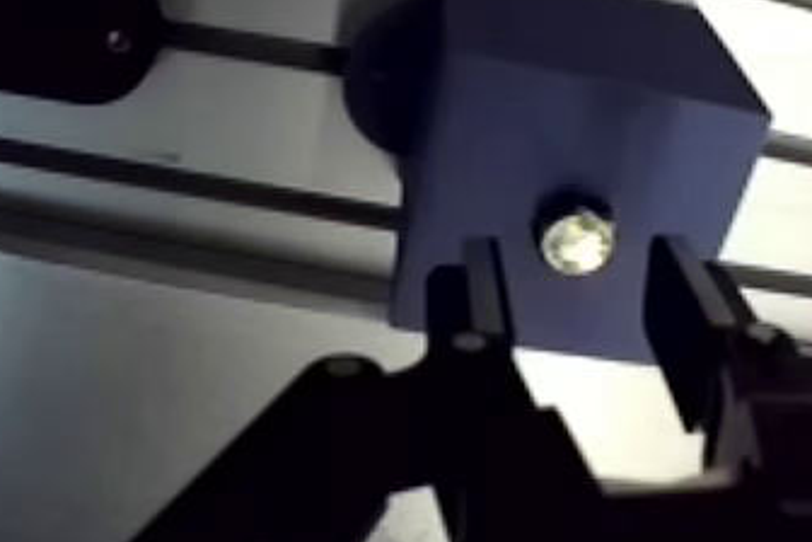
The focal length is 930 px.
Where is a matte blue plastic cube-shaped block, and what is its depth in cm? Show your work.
Location: (590, 100)
Endpoints: (414, 141), (744, 191)
Size in pixels = √((744 − 414)² + (191 − 141)²) = 334 px
Physical size ≈ 7.7 cm
Depth = focal length × physical size / size in pixels = 930 × 7.7 / 334 = 21.4 cm
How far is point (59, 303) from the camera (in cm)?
30.5
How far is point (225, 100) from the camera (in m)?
0.276
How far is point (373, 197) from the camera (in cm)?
29.1
